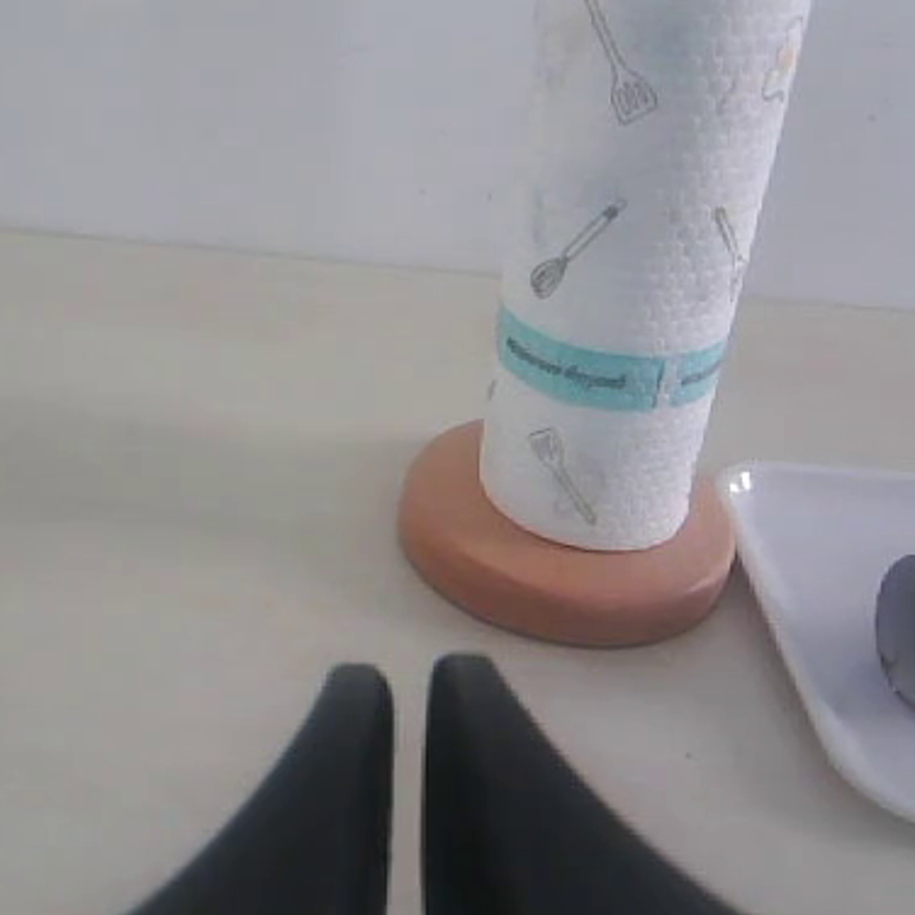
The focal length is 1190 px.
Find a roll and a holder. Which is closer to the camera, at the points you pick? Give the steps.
Roll: at (633, 217), depth ≈ 34.1 cm
Holder: at (560, 570), depth ≈ 40.8 cm
Compare the depths: 34.1 < 40.8
Closer to the camera: roll
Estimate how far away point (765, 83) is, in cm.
32.1
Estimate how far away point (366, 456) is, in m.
0.498
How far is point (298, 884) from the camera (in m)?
0.075
